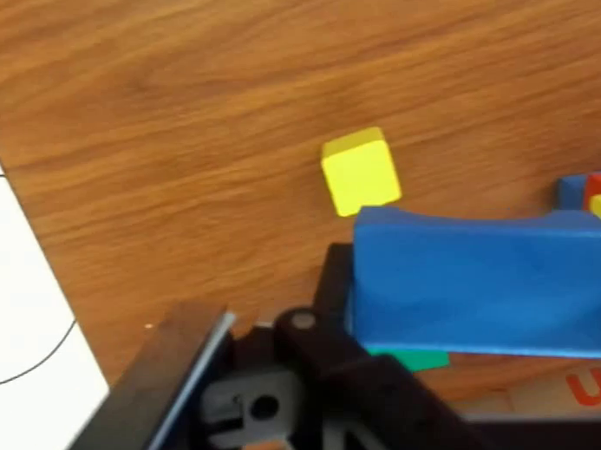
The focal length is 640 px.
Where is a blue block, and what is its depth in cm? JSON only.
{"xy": [469, 286], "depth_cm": 14.7}
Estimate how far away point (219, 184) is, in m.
0.315
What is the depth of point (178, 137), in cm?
30.7
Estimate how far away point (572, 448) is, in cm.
8.9
